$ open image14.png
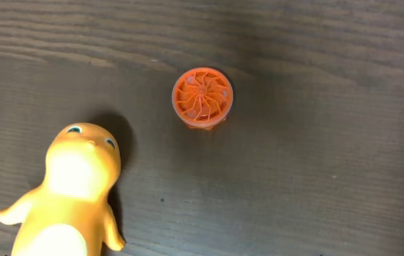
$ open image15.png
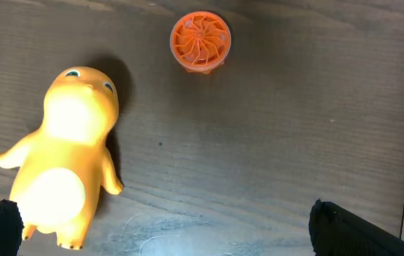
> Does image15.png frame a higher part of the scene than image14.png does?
no
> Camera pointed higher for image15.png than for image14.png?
no
